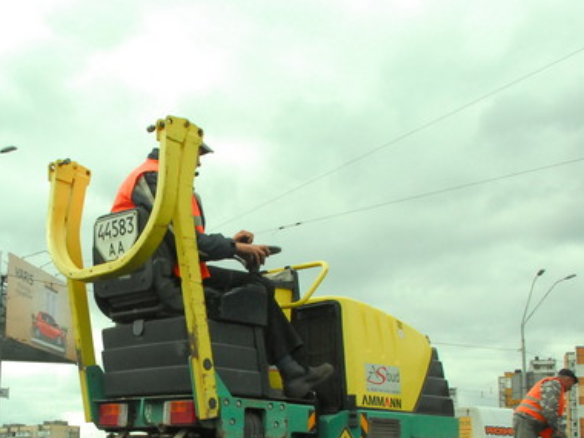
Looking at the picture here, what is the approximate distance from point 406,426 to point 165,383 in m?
1.99

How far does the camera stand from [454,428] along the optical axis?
7.29 m

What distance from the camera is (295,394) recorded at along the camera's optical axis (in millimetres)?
6084

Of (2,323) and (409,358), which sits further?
(2,323)

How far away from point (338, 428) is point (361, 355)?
0.59m

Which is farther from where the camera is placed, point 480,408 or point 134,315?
point 480,408

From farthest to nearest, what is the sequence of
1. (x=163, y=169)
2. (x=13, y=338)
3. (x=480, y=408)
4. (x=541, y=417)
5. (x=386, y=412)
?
1. (x=13, y=338)
2. (x=480, y=408)
3. (x=541, y=417)
4. (x=386, y=412)
5. (x=163, y=169)

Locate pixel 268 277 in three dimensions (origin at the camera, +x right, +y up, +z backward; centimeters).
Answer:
(-16, -37, -627)

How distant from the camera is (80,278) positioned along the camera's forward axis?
5662 millimetres

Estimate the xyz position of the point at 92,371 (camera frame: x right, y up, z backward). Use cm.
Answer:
(-124, -96, -607)

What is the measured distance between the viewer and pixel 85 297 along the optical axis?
5.98 m

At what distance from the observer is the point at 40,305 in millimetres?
48680

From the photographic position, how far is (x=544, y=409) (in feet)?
38.1

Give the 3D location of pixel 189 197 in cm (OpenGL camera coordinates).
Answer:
(-56, 12, -542)

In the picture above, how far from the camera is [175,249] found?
548 cm

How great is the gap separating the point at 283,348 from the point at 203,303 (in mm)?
941

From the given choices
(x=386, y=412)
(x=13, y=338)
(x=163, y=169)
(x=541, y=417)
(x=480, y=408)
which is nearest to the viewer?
(x=163, y=169)

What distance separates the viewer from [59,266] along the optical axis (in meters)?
5.95

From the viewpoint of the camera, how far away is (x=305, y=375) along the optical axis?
20.3 feet

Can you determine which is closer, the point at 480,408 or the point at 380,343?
the point at 380,343

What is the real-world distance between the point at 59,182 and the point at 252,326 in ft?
5.24

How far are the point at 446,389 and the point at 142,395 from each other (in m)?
2.76

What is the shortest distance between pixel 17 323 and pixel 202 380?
4320 cm
